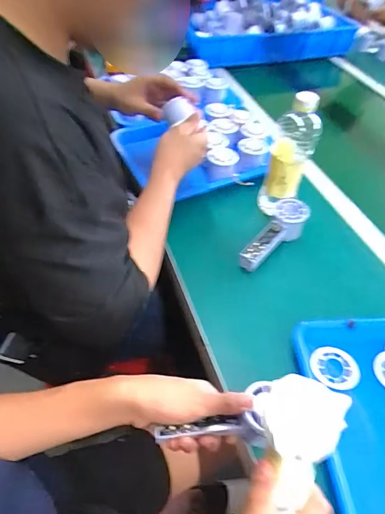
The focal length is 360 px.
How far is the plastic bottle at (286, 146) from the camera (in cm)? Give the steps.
Edge pixels: (304, 90), (270, 216)
Actual size ≈ 21.8 cm
Apparent size = √((304 − 270)² + (216 − 90)²) = 131 px
Distance = focal length × actual size ÷ apparent size = 360 × 21.8 ÷ 131 = 59.9 cm
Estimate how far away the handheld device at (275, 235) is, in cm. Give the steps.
Edge pixels: (301, 200), (247, 272)
Actual size ≈ 15.1 cm
Apparent size = √((301 − 247)² + (272 − 200)²) = 90 px
Distance = focal length × actual size ÷ apparent size = 360 × 15.1 ÷ 90 = 60.4 cm
